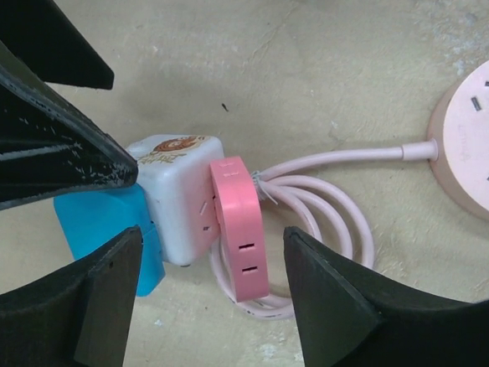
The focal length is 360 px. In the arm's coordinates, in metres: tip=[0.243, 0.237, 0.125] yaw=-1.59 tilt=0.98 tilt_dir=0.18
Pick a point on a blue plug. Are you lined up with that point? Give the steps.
Blue plug: pixel (96, 214)
Where the gripper would land if lowered vertically: (221, 234)
Offset right in the image ≈ -0.066 m
Offset up in the image ≈ 0.010 m
Image right, in the arm's axes = (cos(yaw), sin(yaw)) = (cos(-1.59), sin(-1.59)) = (-0.019, -1.000)
Image up, in the arm's axes = (-sin(yaw), cos(yaw)) = (1.000, -0.019)
Move = offset right × image right + offset up × image up = -0.066 × (-0.019, -1.000) + 0.010 × (1.000, -0.019) = (0.011, 0.066) m
Target = tip + move = (0.243, 0.237) + (0.011, 0.066) = (0.254, 0.303) m
Length of the move = √(0.011² + 0.066²) = 0.067 m
Lined up (within 0.02 m)? 0.067 ≥ 0.02, so no
